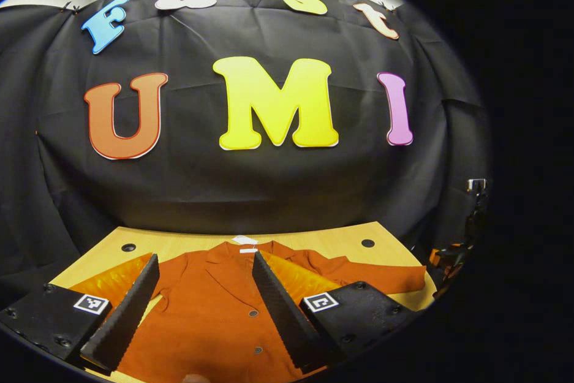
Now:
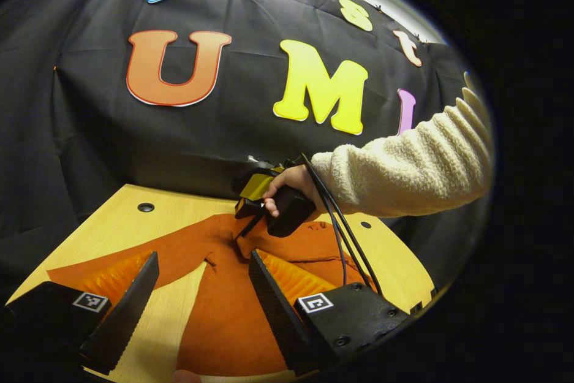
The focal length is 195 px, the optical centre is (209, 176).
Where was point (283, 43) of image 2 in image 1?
[217, 65]
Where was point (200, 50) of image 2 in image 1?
[141, 97]
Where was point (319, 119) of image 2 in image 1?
[277, 141]
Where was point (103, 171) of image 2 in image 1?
[98, 217]
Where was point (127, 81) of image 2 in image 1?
[91, 140]
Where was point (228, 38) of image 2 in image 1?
[164, 77]
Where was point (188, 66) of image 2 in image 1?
[134, 116]
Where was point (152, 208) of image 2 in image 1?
[135, 247]
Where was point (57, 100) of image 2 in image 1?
[45, 161]
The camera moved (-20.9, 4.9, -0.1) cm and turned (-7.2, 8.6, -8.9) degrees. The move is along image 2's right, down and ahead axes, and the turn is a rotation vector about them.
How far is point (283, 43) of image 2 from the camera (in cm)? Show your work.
In image 1: (217, 65)
Lens distortion: too large to triangulate
Depth by eye ≈ 43.4 cm
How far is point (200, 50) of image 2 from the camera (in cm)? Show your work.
In image 1: (141, 97)
Lens distortion: too large to triangulate
Depth by eye ≈ 46.3 cm
